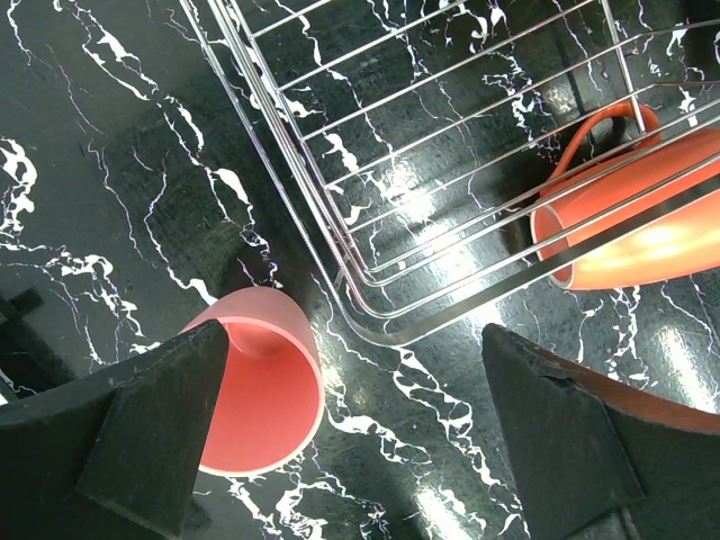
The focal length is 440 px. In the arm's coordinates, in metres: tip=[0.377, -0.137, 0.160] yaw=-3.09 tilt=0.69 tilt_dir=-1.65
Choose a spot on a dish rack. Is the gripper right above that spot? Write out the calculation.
Dish rack: at (421, 219)
Spot straight below the gripper: (333, 263)
Error right in the image ≈ 0.059 m
Error up in the image ≈ 0.029 m
Image right, in the arm's axes = (cos(yaw), sin(yaw)) = (cos(-3.09), sin(-3.09)) = (-0.999, -0.052)
Image up, in the arm's axes = (-sin(yaw), cos(yaw)) = (0.052, -0.999)
Move = error right × image right + error up × image up = 0.059 × (-0.999, -0.052) + 0.029 × (0.052, -0.999) = (-0.057, -0.032) m
Goal = tip + move = (0.377, -0.137) + (-0.057, -0.032) = (0.320, -0.169) m
Length of the move = √((-0.057)² + (-0.032)²) = 0.065 m
Lined up (within 0.02 m)? 0.065 ≥ 0.02, so no
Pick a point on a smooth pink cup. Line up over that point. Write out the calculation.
Smooth pink cup: at (271, 399)
Spot straight below the gripper: (333, 263)
Error right in the image ≈ -0.038 m
Error up in the image ≈ -0.069 m
Image right, in the arm's axes = (cos(yaw), sin(yaw)) = (cos(-3.09), sin(-3.09)) = (-0.999, -0.052)
Image up, in the arm's axes = (-sin(yaw), cos(yaw)) = (0.052, -0.999)
Move = error right × image right + error up × image up = -0.038 × (-0.999, -0.052) + (-0.069) × (0.052, -0.999) = (0.034, 0.071) m
Goal = tip + move = (0.377, -0.137) + (0.034, 0.071) = (0.411, -0.066) m
Length of the move = √(0.034² + 0.071²) = 0.079 m
Lined up before the move (within 0.02 m)? 0.079 ≥ 0.02, so no
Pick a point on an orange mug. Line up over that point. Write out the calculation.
Orange mug: at (676, 246)
Spot straight below the gripper: (333, 263)
Error right in the image ≈ 0.182 m
Error up in the image ≈ 0.021 m
Image right, in the arm's axes = (cos(yaw), sin(yaw)) = (cos(-3.09), sin(-3.09)) = (-0.999, -0.052)
Image up, in the arm's axes = (-sin(yaw), cos(yaw)) = (0.052, -0.999)
Move = error right × image right + error up × image up = 0.182 × (-0.999, -0.052) + 0.021 × (0.052, -0.999) = (-0.181, -0.030) m
Goal = tip + move = (0.377, -0.137) + (-0.181, -0.030) = (0.196, -0.167) m
Length of the move = √((-0.181)² + (-0.030)²) = 0.183 m
Lined up before the move (within 0.02 m)? 0.183 ≥ 0.02, so no
